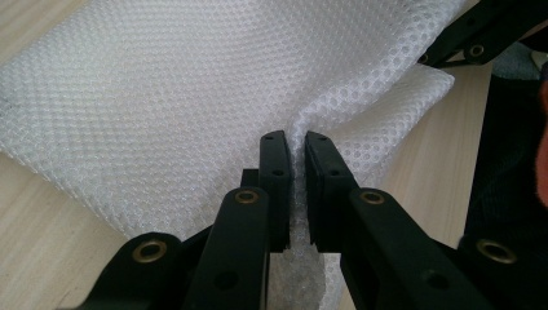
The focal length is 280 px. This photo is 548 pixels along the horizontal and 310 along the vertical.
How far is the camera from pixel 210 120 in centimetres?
14.2

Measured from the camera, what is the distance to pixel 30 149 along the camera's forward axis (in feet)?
0.36

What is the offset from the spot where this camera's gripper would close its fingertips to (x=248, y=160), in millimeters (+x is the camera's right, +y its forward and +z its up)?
(-21, 16, -1)

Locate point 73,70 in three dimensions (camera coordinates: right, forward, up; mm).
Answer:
(-98, 136, 42)

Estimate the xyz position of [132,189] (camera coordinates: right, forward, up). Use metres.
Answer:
(-0.058, 0.115, -0.014)

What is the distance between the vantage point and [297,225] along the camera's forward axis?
9.7 cm

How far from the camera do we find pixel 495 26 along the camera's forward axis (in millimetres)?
123

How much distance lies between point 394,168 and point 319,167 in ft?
0.39

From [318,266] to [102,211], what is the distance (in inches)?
3.37

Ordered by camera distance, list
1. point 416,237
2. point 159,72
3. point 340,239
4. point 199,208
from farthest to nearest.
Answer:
point 159,72
point 199,208
point 340,239
point 416,237

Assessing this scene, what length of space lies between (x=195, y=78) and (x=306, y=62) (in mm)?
62

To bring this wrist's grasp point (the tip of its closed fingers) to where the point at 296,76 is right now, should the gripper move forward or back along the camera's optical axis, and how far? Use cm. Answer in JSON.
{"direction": "forward", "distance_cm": 3.0}

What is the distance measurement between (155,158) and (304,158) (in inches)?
2.65

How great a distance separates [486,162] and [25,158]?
10.99 inches

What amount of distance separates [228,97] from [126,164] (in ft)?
0.20

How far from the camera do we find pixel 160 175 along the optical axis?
121 millimetres

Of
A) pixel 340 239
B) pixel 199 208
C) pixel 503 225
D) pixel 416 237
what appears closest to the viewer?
pixel 416 237

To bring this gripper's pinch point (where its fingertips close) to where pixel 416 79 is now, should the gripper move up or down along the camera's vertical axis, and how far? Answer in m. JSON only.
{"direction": "up", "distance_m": 0.036}

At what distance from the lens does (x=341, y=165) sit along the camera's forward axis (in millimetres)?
83

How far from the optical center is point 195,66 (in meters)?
0.16

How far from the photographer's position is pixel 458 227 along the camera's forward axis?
0.577ft

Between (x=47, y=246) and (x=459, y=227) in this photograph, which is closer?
(x=47, y=246)

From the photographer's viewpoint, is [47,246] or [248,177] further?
[47,246]

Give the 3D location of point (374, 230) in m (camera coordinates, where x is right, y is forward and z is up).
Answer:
(0.022, 0.061, -0.016)

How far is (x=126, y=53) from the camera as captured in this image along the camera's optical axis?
152mm

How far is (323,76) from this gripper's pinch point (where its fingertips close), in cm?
4.5
